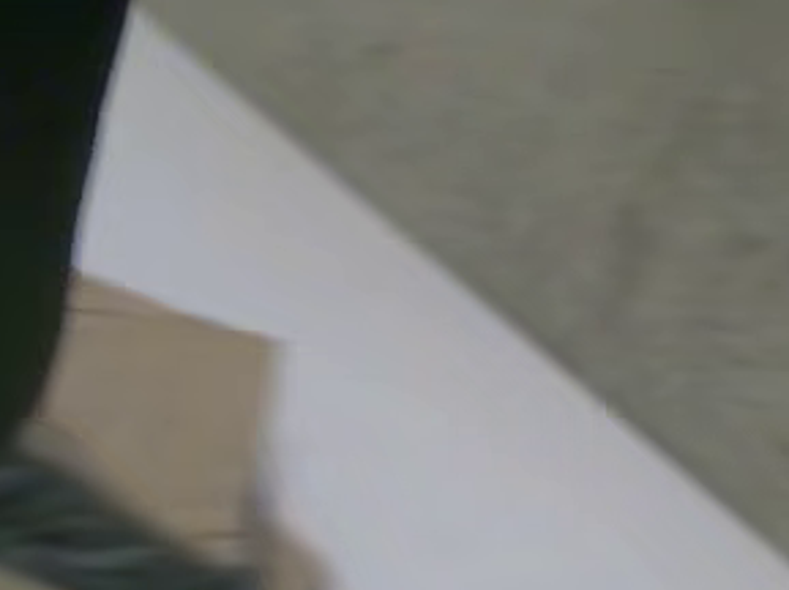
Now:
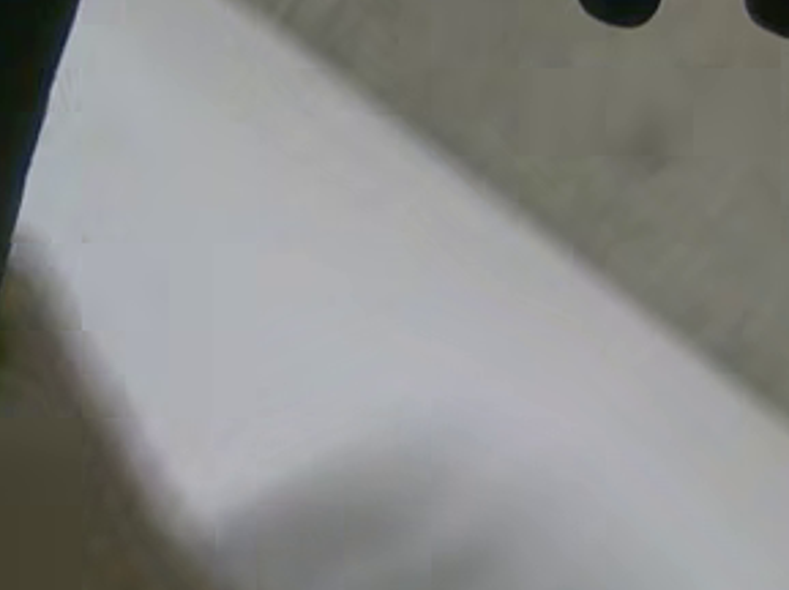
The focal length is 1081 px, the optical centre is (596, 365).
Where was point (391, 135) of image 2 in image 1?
[610, 427]
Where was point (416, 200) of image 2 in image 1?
[630, 491]
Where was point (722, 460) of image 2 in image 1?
out of view
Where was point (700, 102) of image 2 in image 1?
out of view
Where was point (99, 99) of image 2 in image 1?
[412, 434]
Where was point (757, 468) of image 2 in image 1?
out of view
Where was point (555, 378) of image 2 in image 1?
out of view
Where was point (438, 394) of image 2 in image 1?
out of view
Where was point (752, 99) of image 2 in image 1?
out of view
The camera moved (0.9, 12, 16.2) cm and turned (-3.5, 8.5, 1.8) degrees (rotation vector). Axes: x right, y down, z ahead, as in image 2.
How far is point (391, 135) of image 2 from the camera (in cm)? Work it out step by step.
Same point in image 1: (610, 427)
Lens distortion: small
With the camera's turn undone = (610, 427) rotated by (3.5, -8.5, -1.8) degrees = (450, 363)
Shift in y = 363 − 135 = 228 px
Pixels from centre = 363 − 365 = -2 px
Depth = (focal length × move down − pixels from centre × move ahead) / shift = (1081 × 12 − (-2) × 16.2) / 228 = (12972 − (-32.4)) / 228 = 13004.4 / 228 = 57.0 cm
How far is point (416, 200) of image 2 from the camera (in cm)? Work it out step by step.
Same point in image 1: (630, 491)
Lens distortion: small
With the camera's turn undone = (630, 491) rotated by (3.5, -8.5, -1.8) degrees = (472, 426)
Shift in y = 426 − 200 = 226 px
Pixels from centre = 426 − 365 = 61 px
Depth = (focal length × move down − pixels from centre × move ahead) / shift = (1081 × 12 − 61 × 16.2) / 226 = (12972 − 988.2) / 226 = 11983.8 / 226 = 53.0 cm
